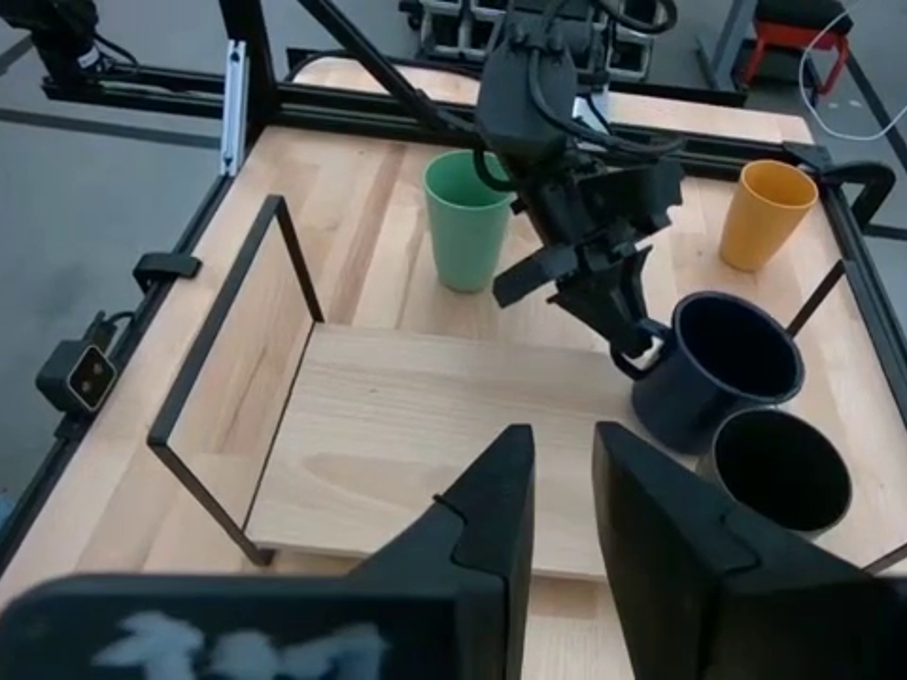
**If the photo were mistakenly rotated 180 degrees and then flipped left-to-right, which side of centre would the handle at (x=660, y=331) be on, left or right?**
Right

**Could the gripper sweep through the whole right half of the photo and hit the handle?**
Yes

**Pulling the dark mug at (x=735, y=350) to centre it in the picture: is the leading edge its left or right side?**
Left

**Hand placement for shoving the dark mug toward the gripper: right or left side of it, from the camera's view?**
Right

